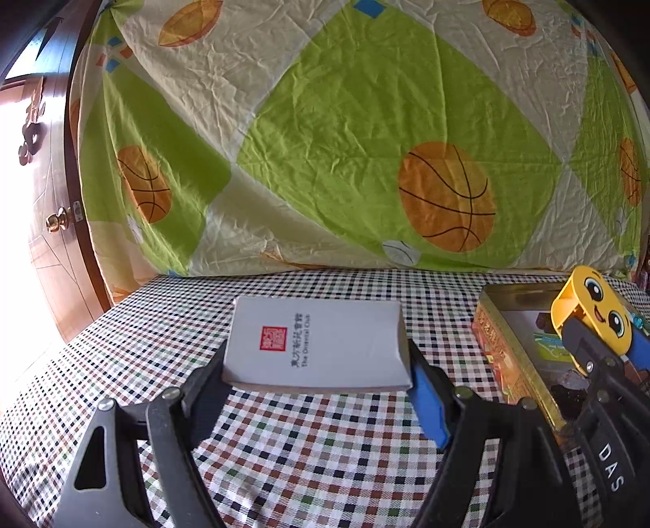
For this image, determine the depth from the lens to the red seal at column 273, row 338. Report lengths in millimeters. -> Depth: 99 millimeters.
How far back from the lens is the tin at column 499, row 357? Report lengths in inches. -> Depth: 6.9 inches.
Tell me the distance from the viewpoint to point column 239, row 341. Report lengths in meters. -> Looks like 0.097 meters.
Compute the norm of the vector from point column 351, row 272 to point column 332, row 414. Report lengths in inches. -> About 10.4 inches apart.
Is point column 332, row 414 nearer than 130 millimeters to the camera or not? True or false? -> false
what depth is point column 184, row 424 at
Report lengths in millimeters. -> About 62 millimeters.
